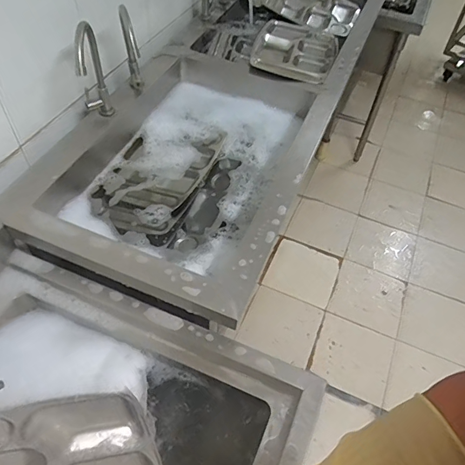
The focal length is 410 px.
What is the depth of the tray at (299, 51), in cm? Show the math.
Edges: (255, 39), (333, 63)
Actual size ~ 27.3 cm
Apparent size = sqrt((333 - 255)**2 + (63 - 39)**2) = 82 px
Depth = focal length * actual size / apparent size = 410 * 27.3 / 82 = 136.5 cm
